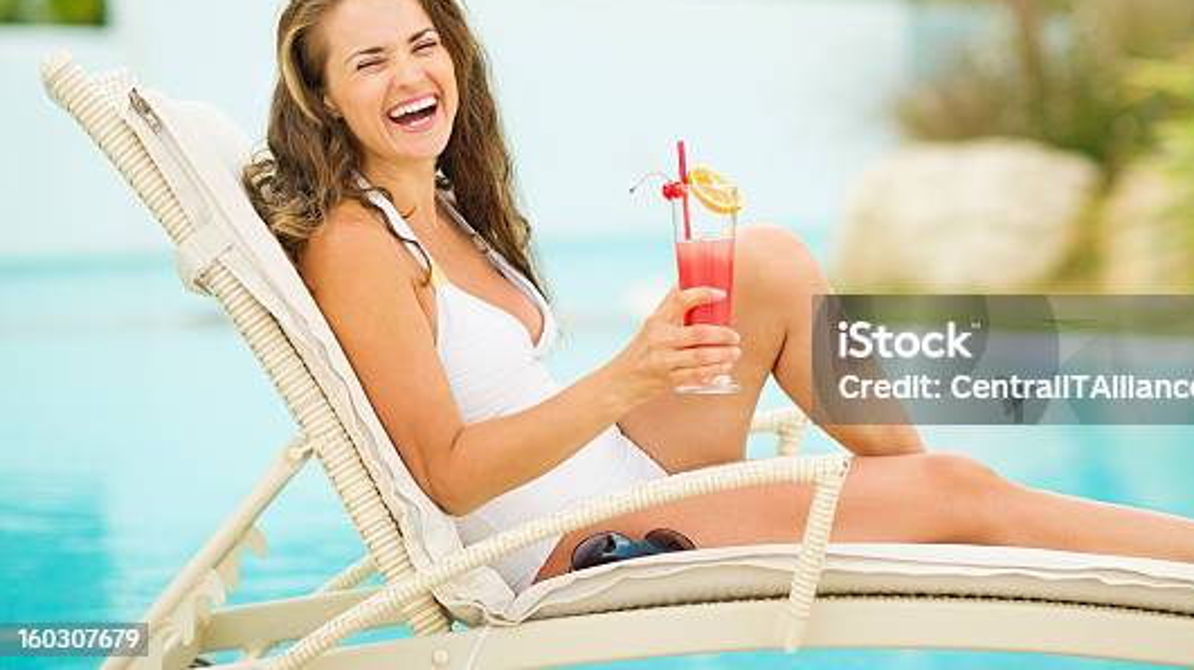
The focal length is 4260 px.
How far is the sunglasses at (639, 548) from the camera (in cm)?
537.9
